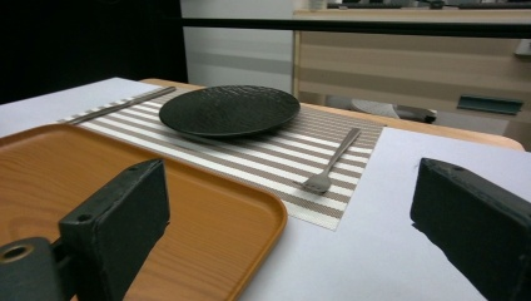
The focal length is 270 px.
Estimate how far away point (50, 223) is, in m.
0.220
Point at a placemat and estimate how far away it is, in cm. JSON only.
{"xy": [272, 159], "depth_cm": 31.5}
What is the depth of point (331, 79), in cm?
145.8
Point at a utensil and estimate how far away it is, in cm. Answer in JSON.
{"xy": [317, 184], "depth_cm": 26.8}
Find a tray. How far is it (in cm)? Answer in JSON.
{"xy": [59, 159], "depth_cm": 31.2}
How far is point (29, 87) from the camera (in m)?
0.989
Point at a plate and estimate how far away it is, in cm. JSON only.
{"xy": [223, 110], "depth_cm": 42.7}
